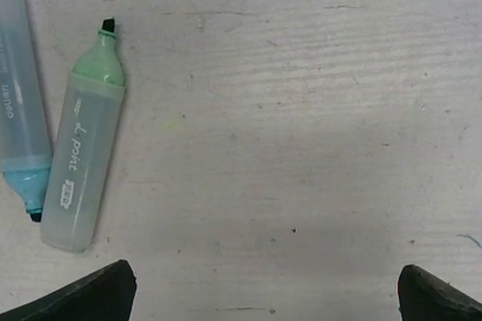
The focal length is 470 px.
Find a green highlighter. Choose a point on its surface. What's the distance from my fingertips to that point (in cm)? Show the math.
Where the fingertips would meet: at (264, 276), depth ≈ 14.9 cm
Green highlighter: at (95, 93), depth ≈ 19.4 cm
Ahead = object depth - fingertip depth = 19.4 - 14.9 = 4.5 cm
Right of the fingertips ≈ -7.3 cm
Down from the fingertips ≈ -7.2 cm
Straight-line distance = √(ahead² + right² + down²) = √(4.5² + (-7.3)² + (-7.2)²) = 11.2 cm
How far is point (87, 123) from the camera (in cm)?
19.7
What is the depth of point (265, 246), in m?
0.22
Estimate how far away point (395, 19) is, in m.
0.19
